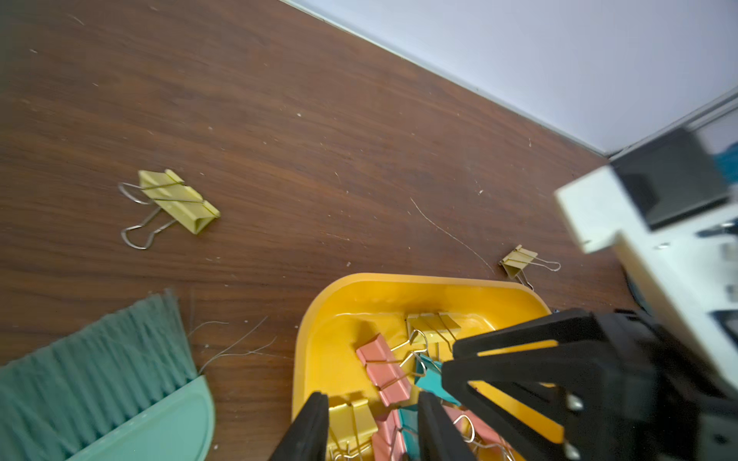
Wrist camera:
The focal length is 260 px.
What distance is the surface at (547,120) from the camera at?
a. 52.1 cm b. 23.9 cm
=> a
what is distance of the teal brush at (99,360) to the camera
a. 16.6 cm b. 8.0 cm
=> a
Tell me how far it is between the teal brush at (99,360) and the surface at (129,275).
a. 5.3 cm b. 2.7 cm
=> a
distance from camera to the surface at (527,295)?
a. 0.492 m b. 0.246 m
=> b
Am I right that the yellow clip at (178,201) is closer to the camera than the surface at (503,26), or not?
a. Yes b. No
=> a
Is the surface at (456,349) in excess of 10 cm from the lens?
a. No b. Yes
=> b
